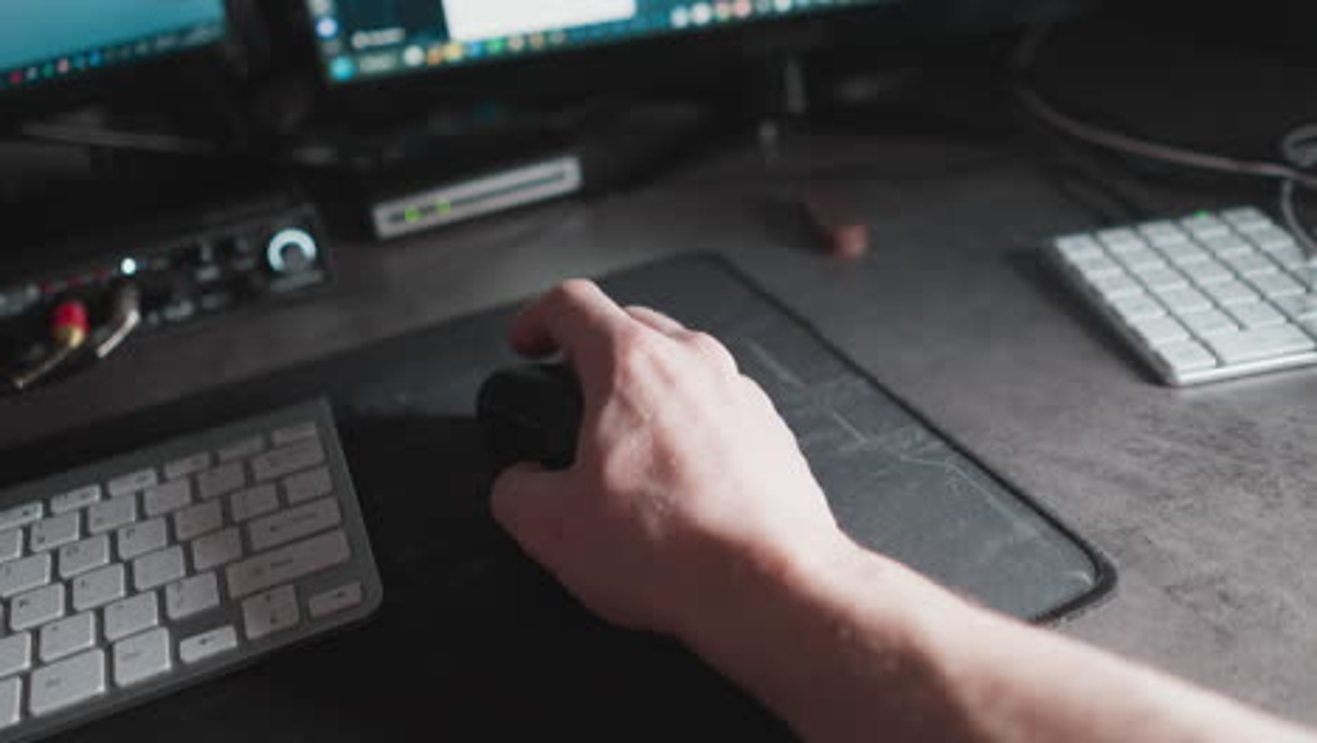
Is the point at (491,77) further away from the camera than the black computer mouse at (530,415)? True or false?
true

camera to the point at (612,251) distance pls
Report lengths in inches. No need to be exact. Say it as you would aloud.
twenty-eight inches

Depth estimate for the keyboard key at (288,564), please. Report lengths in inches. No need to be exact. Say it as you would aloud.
twenty inches

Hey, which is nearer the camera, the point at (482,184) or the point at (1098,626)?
the point at (1098,626)

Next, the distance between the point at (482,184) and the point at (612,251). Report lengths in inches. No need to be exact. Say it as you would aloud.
three inches

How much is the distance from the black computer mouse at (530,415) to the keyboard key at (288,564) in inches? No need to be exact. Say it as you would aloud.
four inches

